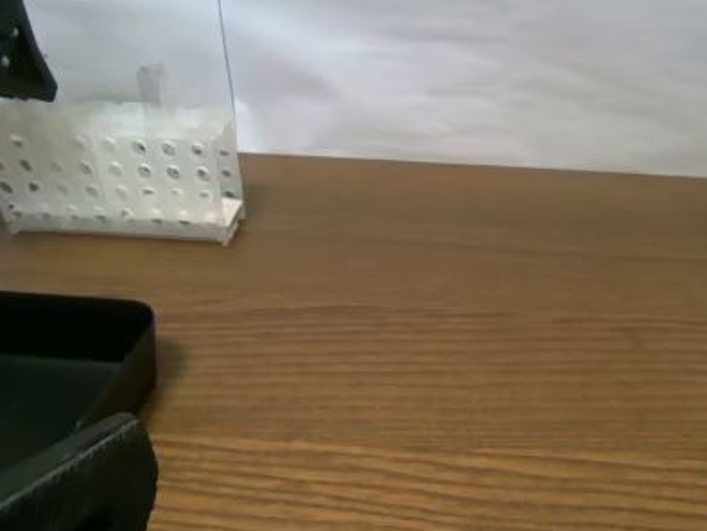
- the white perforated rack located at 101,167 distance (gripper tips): 17 in.
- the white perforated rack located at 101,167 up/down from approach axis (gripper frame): 3 in down.
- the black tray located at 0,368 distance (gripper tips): 14 in.
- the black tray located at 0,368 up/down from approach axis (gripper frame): 5 in down.
